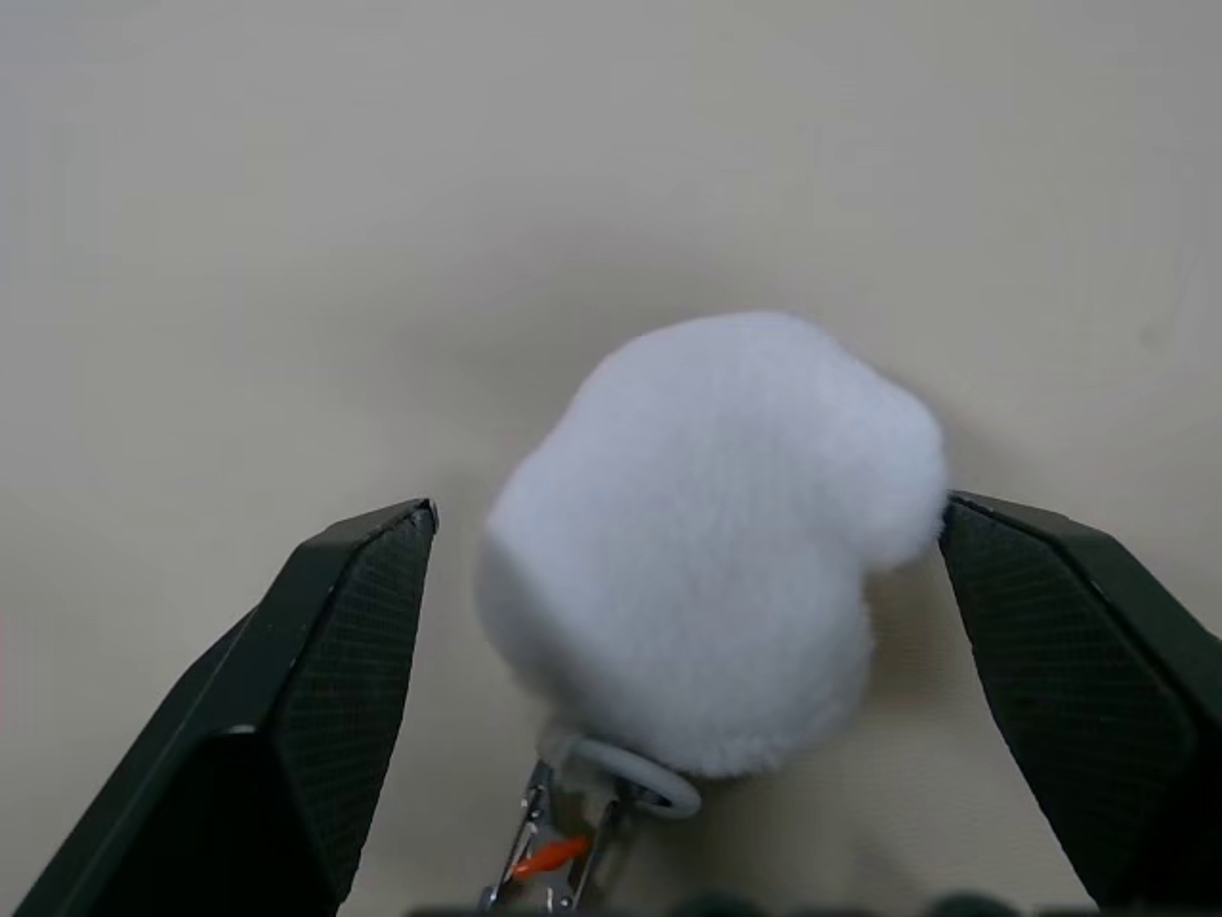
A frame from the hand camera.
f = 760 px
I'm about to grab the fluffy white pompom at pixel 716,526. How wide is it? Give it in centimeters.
The fluffy white pompom at pixel 716,526 has a width of 4.6 cm.
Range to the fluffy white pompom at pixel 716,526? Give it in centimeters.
The fluffy white pompom at pixel 716,526 sits 9.5 cm from the camera.
